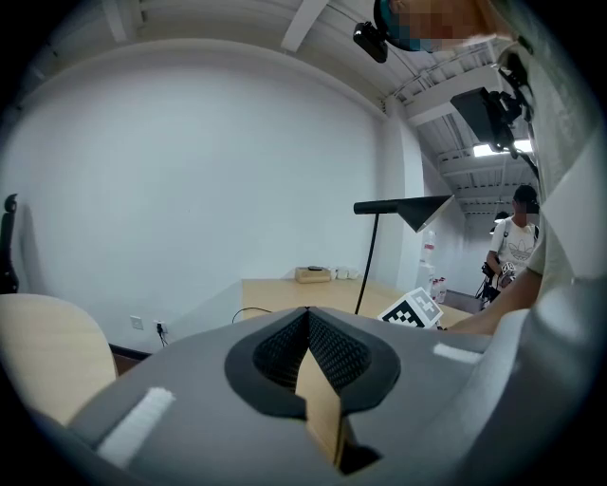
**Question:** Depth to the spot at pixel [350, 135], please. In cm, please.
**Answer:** About 111.9 cm from the camera.

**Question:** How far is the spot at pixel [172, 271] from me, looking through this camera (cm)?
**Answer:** Depth: 65.6 cm.

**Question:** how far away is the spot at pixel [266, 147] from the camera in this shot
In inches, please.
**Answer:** Depth: 32.4 in.

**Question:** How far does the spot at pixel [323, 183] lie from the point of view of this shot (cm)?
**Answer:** 104.9 cm, roughly.

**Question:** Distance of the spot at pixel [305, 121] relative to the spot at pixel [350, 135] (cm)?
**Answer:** I'd say 46.9 cm.

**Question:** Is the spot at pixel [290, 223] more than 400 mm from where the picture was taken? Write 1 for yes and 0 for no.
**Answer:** 1

